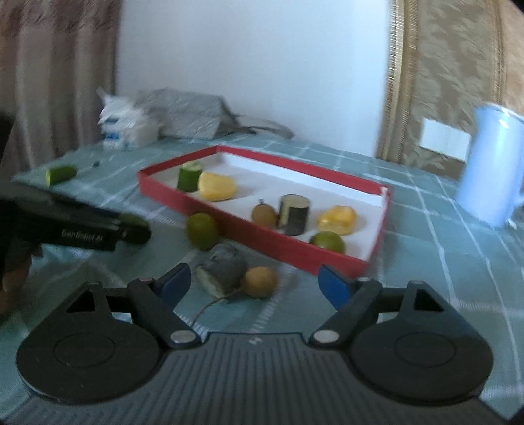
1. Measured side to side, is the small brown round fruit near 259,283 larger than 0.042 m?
no
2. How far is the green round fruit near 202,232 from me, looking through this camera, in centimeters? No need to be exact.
About 23 cm from the camera.
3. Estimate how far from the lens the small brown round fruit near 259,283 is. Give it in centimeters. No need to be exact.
Roughly 18 cm.
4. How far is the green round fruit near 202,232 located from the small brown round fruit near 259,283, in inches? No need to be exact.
Just about 3 in.
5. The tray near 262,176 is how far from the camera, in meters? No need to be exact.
The tray near 262,176 sits about 0.41 m away.
